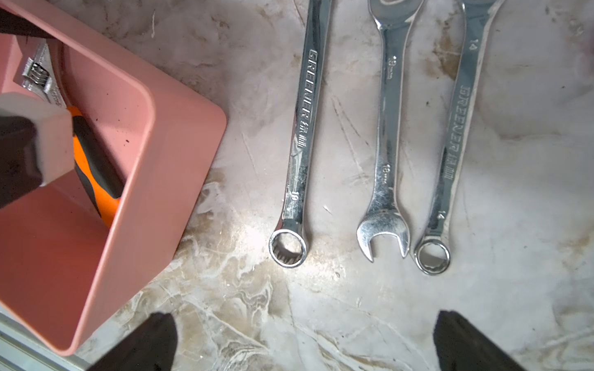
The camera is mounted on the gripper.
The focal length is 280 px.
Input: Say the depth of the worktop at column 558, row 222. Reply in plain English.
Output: In camera coordinates, the worktop at column 558, row 222 has a depth of 160 millimetres.
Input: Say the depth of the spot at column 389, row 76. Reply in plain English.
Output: In camera coordinates, the spot at column 389, row 76 has a depth of 168 millimetres.
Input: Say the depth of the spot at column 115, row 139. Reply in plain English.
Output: In camera coordinates, the spot at column 115, row 139 has a depth of 235 millimetres.
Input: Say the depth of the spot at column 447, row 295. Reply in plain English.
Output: In camera coordinates, the spot at column 447, row 295 has a depth of 185 millimetres.
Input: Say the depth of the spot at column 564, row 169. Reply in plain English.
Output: In camera coordinates, the spot at column 564, row 169 has a depth of 154 millimetres.
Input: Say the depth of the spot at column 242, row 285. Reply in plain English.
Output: In camera coordinates, the spot at column 242, row 285 has a depth of 228 millimetres.
